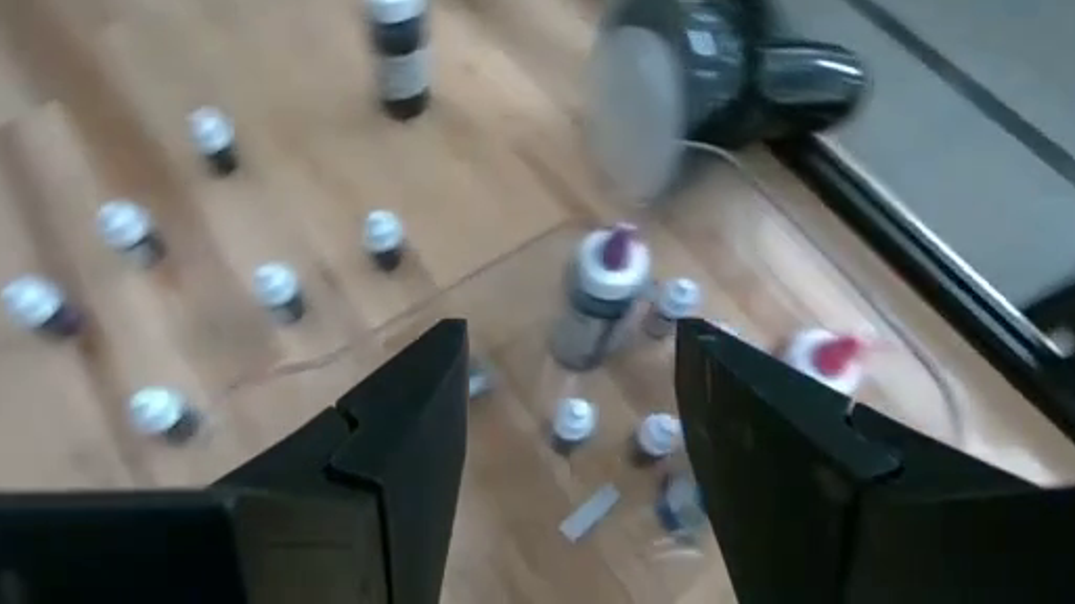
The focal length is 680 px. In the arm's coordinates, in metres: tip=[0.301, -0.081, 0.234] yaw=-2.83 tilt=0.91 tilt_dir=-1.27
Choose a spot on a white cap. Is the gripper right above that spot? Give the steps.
White cap: at (30, 296)
Spot straight below the gripper: (529, 547)
Error right in the image ~ -0.244 m
Error up in the image ~ 0.102 m
Image right, in the arm's axes = (cos(yaw), sin(yaw)) = (cos(-2.83), sin(-2.83)) = (-0.952, -0.307)
Image up, in the arm's axes = (-sin(yaw), cos(yaw)) = (0.307, -0.952)
Move = error right * image right + error up * image up = -0.244 * (-0.952, -0.307) + 0.102 * (0.307, -0.952) = (0.264, -0.022) m
Goal = tip + move = (0.301, -0.081) + (0.264, -0.022) = (0.565, -0.103) m
Length of the move = sqrt(0.264**2 + (-0.022)**2) = 0.265 m
Lined up (within 0.02 m)? 0.265 >= 0.02, so no
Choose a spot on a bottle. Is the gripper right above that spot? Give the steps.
Bottle: at (612, 261)
Spot straight below the gripper: (529, 547)
Error right in the image ~ 0.031 m
Error up in the image ~ 0.096 m
Image right, in the arm's axes = (cos(yaw), sin(yaw)) = (cos(-2.83), sin(-2.83)) = (-0.952, -0.307)
Image up, in the arm's axes = (-sin(yaw), cos(yaw)) = (0.307, -0.952)
Move = error right * image right + error up * image up = 0.031 * (-0.952, -0.307) + 0.096 * (0.307, -0.952) = (0.000, -0.101) m
Goal = tip + move = (0.301, -0.081) + (0.000, -0.101) = (0.301, -0.182) m
Length of the move = sqrt(0.000**2 + (-0.101)**2) = 0.101 m
Lined up (within 0.02 m)? 0.101 >= 0.02, so no
